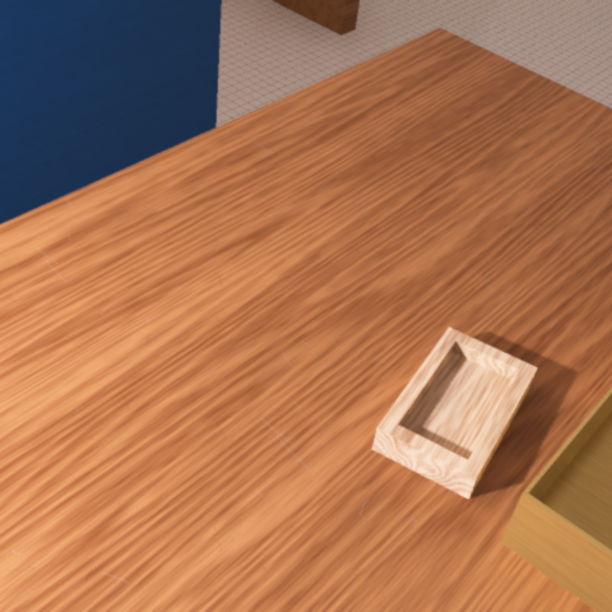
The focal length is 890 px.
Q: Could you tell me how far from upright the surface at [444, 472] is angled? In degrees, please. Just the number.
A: 0
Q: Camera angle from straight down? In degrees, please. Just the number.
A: 48
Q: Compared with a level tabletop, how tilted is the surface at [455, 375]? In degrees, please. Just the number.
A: 0
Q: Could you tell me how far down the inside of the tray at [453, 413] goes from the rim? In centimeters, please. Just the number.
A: 0.8
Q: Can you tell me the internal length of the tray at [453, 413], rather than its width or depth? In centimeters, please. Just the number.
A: 6.4
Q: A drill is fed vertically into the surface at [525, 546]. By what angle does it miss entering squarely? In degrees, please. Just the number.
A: 90
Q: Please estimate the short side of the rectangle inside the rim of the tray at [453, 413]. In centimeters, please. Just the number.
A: 3.4
